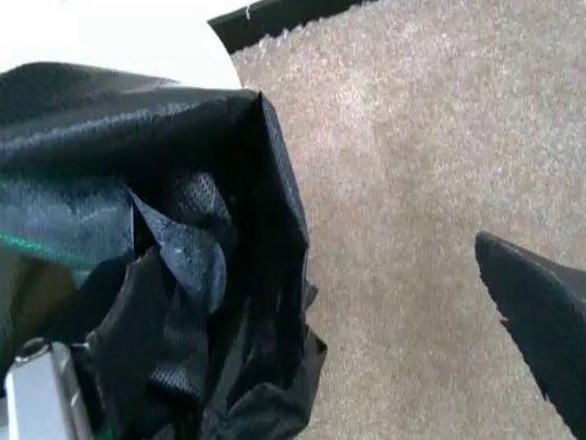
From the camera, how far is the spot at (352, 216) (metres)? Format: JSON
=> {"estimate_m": 0.433}
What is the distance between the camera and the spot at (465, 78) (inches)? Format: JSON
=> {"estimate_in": 18.2}
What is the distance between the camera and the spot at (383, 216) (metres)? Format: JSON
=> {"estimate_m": 0.424}
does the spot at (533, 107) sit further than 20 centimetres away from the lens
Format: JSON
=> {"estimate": true}
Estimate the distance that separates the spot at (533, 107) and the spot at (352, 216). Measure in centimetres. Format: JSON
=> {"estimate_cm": 25.1}
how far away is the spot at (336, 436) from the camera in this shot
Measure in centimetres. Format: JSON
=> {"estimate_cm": 35.0}
